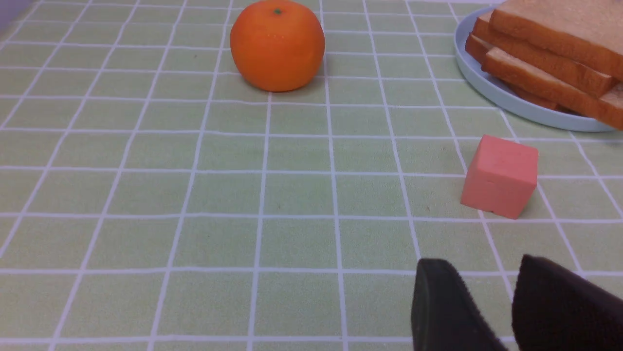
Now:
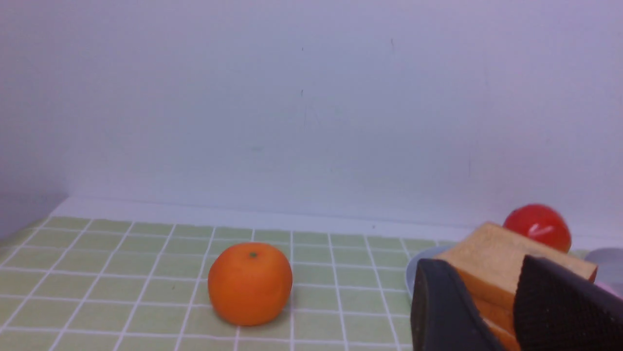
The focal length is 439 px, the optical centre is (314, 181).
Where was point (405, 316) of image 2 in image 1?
[452, 79]
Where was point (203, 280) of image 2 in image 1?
[226, 49]
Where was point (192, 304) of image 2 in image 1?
[218, 72]
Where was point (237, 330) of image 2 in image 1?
[269, 96]
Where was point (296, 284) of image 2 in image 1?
[329, 52]
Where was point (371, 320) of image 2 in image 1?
[413, 85]
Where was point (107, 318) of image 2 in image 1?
[130, 86]
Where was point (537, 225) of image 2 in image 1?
out of view
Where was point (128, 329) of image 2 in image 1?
[153, 96]
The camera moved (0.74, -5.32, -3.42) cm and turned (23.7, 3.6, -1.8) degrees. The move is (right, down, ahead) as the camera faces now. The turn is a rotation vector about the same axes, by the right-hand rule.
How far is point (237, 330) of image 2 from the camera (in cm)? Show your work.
In image 1: (269, 96)
Lens distortion: small
Without the rotation = (269, 96) rotated by (-23.7, -3.6, 1.8) degrees = (240, 278)
Parallax in y = 278 - 330 = -52 px
Pixels from centre = 278 - 181 = 97 px
Depth = (focal length · move down - pixels from centre · move ahead) / parallax = (439 · (-5.32) - 97 · (-3.42)) / (-52) = (-2335.48 - (-331.74)) / (-52) = -2003.74 / (-52) = 38.5 cm
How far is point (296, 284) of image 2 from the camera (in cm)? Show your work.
In image 1: (329, 52)
Lens distortion: small
Without the rotation = (329, 52) rotated by (-23.7, -3.6, 1.8) degrees = (302, 238)
Parallax in y = 238 - 284 = -46 px
Pixels from centre = 238 - 181 = 57 px
Depth = (focal length · move down - pixels from centre · move ahead) / parallax = (439 · (-5.32) - 57 · (-3.42)) / (-46) = (-2335.48 - (-194.94)) / (-46) = -2140.54 / (-46) = 46.5 cm
